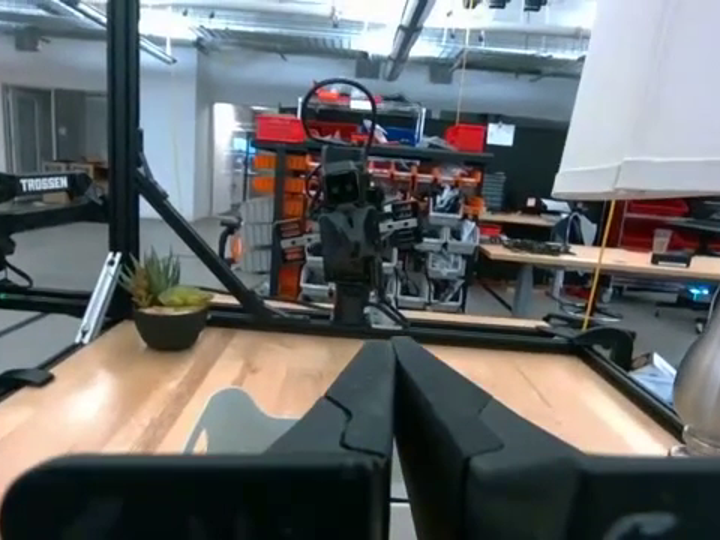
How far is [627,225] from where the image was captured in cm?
353.7

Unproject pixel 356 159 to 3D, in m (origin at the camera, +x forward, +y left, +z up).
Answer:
(0.645, 0.005, 0.146)

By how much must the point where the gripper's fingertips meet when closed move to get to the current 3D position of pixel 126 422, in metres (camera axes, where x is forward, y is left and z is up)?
(0.359, 0.237, -0.131)

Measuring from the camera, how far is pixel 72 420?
462mm

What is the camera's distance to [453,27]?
4366 millimetres

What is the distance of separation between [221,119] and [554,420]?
16.537ft

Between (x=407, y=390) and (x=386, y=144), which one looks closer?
(x=407, y=390)

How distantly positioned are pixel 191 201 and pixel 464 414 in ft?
17.442

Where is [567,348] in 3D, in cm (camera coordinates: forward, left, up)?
(78.3, -33.1, -12.6)

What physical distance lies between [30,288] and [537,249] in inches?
86.86

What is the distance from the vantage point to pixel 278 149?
8.411ft

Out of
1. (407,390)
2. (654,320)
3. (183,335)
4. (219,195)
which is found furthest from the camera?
(219,195)

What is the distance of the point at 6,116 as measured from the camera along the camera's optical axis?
15.708 feet

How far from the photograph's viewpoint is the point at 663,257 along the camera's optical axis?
8.351 ft

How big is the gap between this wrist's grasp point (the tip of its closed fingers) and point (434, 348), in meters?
0.655

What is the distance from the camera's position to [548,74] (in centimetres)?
464.3

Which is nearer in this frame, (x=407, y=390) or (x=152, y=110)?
(x=407, y=390)

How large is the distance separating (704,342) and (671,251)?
2905 millimetres

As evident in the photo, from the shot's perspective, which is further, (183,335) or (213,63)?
(213,63)

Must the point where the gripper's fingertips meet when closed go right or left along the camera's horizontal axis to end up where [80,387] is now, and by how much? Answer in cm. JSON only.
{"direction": "left", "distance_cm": 31.8}

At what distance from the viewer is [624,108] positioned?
0.269 m

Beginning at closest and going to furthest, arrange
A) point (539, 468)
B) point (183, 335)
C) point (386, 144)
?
point (539, 468)
point (183, 335)
point (386, 144)

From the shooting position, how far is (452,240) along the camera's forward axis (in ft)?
7.395

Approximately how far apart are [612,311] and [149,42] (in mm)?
4902

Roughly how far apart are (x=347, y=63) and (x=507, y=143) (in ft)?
6.527

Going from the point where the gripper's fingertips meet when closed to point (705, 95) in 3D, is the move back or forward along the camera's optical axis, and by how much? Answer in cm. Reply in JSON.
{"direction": "forward", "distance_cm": 12.9}

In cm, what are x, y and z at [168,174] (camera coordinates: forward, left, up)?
(496.2, 198.4, 98.8)
